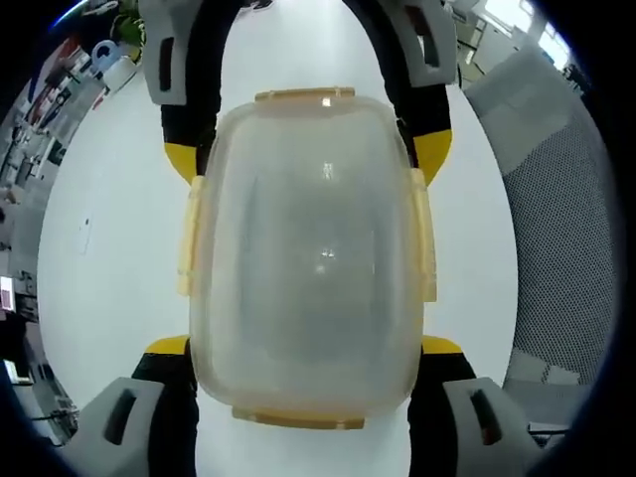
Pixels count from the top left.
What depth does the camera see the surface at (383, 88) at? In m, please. Around 0.190 metres
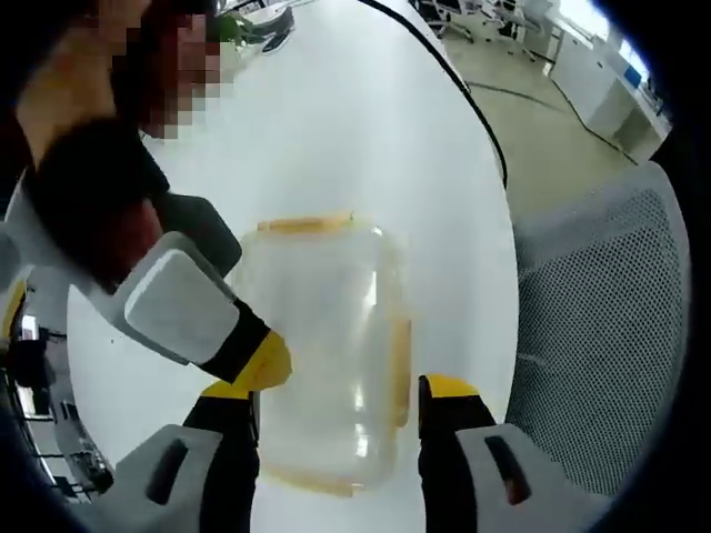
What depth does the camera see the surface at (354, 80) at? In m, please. Around 0.265 metres
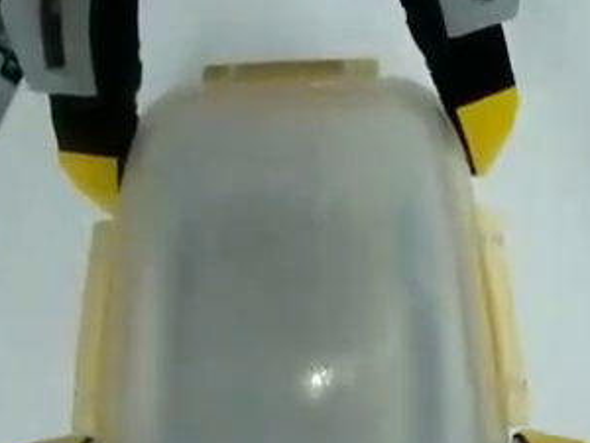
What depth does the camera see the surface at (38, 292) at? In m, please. Around 0.182 metres
